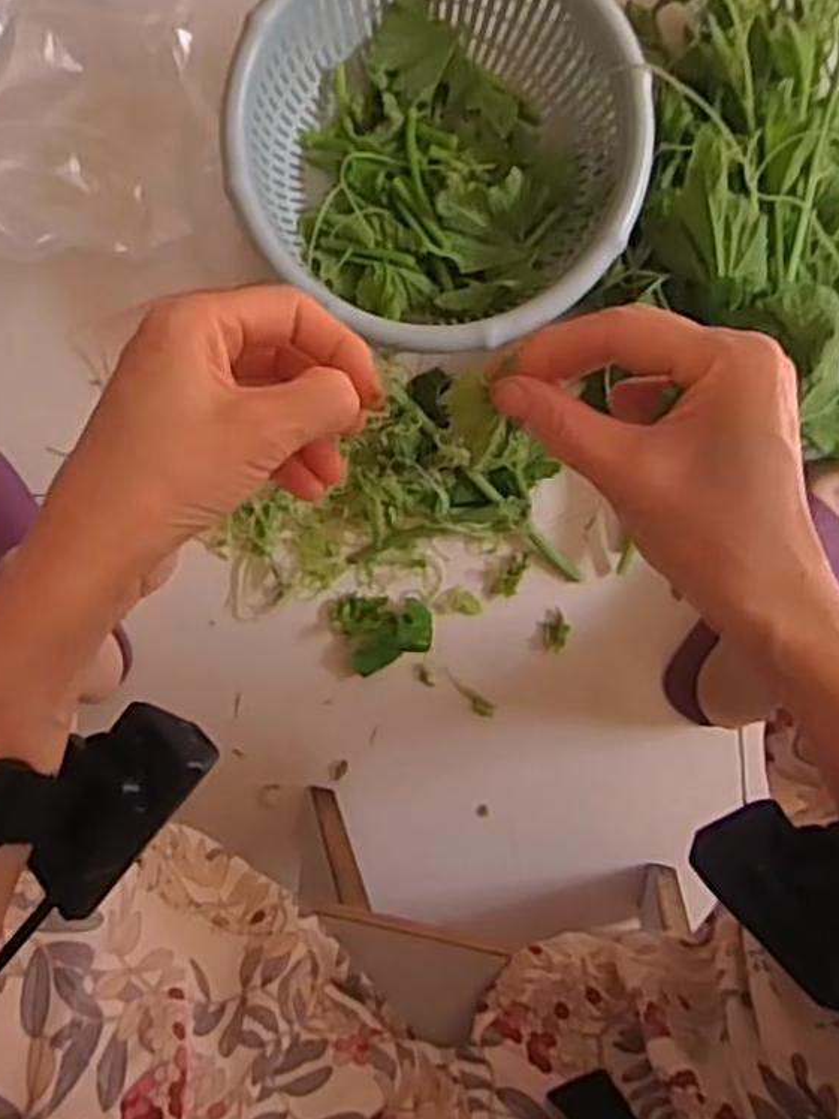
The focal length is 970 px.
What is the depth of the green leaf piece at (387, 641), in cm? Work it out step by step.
Endpoints: (328, 625), (433, 625)
True size ~ 8.3 cm
Size in pixels = 433 - 328 = 105 px
Distance from the camera = focal length * true size / size in pixels = 970 * 8.3 / 105 = 76.7 cm
